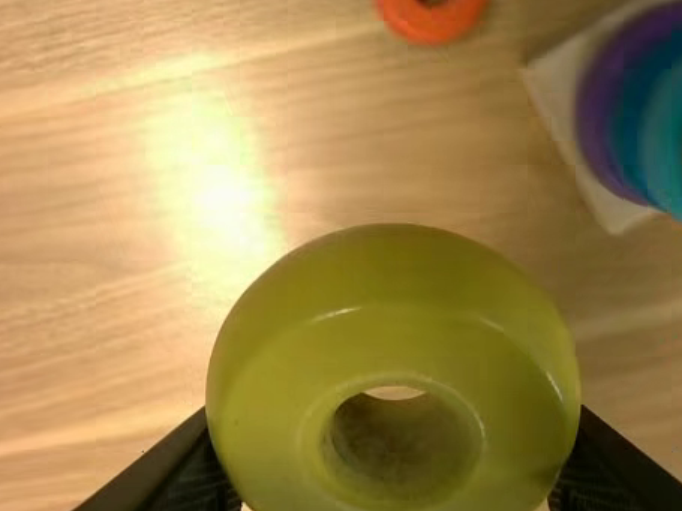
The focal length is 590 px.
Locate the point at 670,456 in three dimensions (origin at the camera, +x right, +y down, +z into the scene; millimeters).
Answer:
(191, 117, 326)

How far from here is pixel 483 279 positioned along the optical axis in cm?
7.0

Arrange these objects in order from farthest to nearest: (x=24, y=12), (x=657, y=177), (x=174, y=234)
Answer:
(x=174, y=234) > (x=24, y=12) > (x=657, y=177)

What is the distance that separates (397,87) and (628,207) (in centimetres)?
10.9

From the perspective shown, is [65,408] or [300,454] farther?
[65,408]

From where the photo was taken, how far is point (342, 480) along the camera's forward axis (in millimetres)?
78

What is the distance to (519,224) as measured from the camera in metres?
0.262

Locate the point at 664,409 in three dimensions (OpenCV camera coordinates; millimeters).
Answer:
(178, 85, 311)

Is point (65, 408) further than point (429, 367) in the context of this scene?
Yes

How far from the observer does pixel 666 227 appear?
0.859 ft

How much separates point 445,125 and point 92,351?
19.7 centimetres

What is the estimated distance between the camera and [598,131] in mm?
202

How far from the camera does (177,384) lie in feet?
0.986

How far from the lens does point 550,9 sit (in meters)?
0.221

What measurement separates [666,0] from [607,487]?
20.1 cm

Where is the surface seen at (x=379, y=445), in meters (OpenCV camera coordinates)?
(0.006, 0.028, 0.087)

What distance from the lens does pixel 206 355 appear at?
0.292 metres

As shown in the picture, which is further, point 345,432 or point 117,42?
point 117,42

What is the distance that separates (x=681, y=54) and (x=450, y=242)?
14.3 centimetres

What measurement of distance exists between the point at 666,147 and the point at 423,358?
0.460 feet

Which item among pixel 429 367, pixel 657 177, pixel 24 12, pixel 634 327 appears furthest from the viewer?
pixel 634 327

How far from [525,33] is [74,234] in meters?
0.208

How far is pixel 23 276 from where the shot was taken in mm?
273
